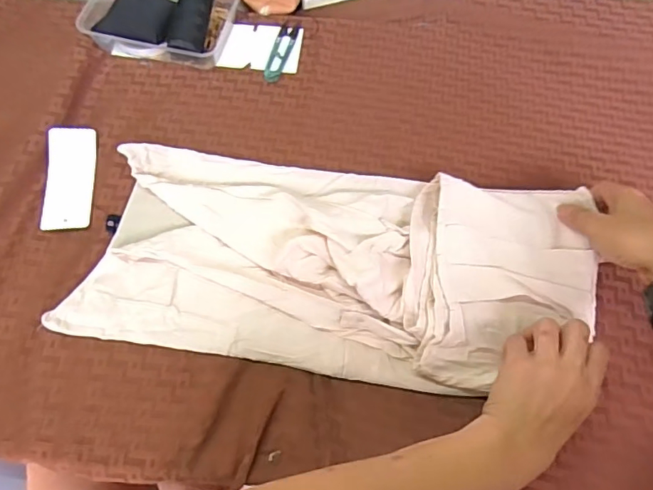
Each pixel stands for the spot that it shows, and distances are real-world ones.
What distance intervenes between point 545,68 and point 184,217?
18.48 inches

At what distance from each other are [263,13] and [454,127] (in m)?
0.288

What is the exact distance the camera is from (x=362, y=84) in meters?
0.589

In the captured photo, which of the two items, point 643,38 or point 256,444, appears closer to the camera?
point 256,444

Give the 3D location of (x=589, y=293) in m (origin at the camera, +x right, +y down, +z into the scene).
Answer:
(0.243, 0.044, 0.448)

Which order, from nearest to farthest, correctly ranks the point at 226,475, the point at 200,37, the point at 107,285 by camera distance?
the point at 226,475
the point at 107,285
the point at 200,37

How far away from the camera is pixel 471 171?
540mm

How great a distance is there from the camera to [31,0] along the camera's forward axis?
0.632 m

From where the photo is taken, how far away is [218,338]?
1.449 ft

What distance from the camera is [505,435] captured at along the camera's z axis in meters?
0.348

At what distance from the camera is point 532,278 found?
1.470ft

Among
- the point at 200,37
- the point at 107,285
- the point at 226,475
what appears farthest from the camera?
the point at 200,37

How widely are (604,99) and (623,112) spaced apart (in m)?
0.027

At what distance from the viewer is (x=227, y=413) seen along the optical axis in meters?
0.425

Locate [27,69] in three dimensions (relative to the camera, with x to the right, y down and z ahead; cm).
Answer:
(-36.5, -21.4, 59.3)

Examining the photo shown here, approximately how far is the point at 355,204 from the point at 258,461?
0.814 feet

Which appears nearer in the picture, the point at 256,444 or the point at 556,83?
the point at 256,444

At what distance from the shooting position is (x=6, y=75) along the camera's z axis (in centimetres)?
58.1

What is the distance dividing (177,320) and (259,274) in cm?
8.6

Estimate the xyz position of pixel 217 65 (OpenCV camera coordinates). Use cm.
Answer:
(-13.3, -21.9, 59.1)

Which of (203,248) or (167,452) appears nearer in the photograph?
(167,452)

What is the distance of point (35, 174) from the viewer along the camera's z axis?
0.508 m

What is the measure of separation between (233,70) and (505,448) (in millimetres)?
497
